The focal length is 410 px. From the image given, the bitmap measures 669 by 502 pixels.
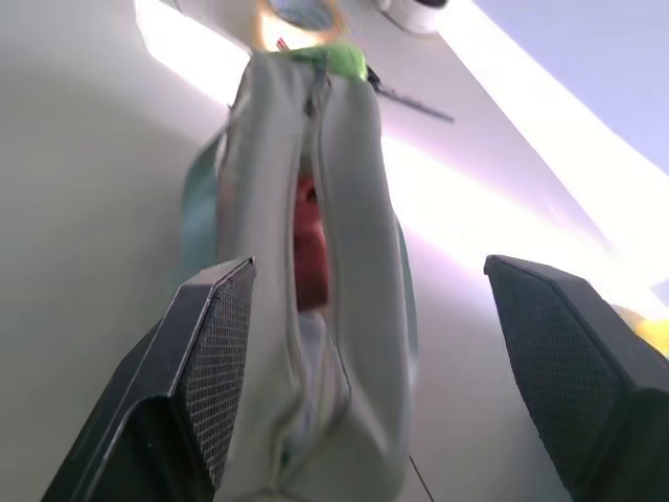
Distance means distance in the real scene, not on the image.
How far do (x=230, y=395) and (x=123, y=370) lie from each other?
22 mm

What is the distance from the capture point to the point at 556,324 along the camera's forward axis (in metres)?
0.073

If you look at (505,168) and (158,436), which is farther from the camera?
(505,168)

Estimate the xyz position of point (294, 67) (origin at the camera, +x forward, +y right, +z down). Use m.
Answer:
(0.207, -0.018, -0.092)

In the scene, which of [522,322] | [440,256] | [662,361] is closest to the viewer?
[662,361]

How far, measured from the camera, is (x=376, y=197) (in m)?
0.177

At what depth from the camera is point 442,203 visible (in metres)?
0.440

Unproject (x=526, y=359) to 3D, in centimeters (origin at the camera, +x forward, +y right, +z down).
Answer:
(8.3, 4.0, 2.2)

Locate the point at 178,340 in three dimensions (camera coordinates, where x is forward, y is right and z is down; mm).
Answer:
(66, -24, 14)

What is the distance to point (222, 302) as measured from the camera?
0.078 metres

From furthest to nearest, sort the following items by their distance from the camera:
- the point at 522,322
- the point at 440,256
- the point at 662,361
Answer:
1. the point at 440,256
2. the point at 522,322
3. the point at 662,361

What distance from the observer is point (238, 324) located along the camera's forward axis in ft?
0.292

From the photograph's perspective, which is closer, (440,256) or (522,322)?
(522,322)

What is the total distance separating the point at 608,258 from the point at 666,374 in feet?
1.744

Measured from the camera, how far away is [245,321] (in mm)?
95

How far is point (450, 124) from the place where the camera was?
20.52 inches

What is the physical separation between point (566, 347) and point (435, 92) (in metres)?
0.538

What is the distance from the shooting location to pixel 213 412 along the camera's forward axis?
0.227 ft

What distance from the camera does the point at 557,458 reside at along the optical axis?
7.3cm

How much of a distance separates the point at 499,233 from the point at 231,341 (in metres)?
0.422

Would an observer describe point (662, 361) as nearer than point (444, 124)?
Yes

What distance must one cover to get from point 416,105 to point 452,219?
17.2 centimetres
